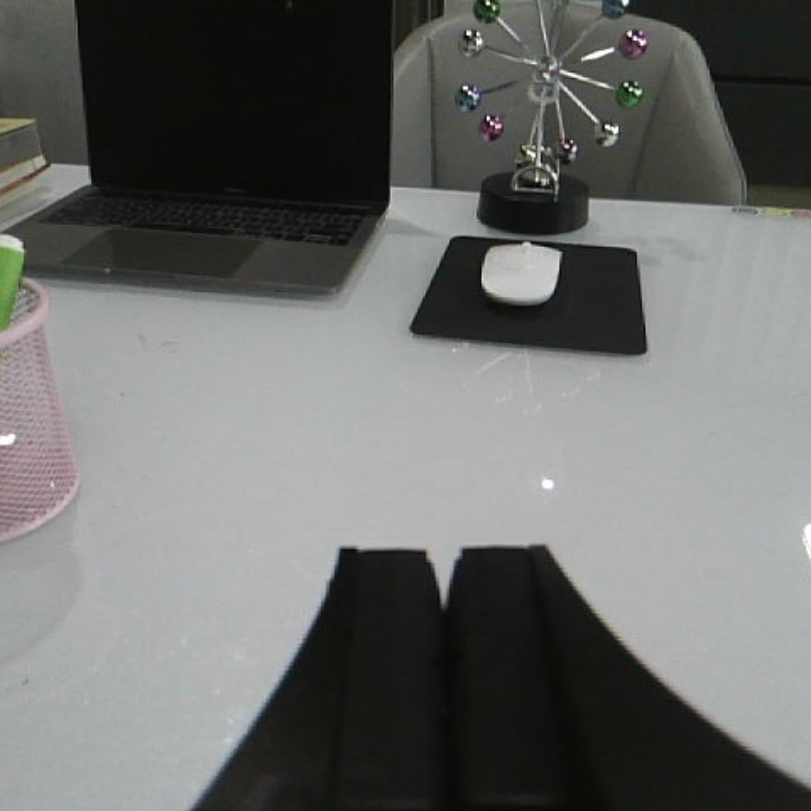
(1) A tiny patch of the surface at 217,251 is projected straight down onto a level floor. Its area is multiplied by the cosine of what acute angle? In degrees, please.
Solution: 1
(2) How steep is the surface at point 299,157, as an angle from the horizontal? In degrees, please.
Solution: 81
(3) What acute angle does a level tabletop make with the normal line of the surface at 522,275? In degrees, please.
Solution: 81
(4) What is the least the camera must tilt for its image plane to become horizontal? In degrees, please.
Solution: 59
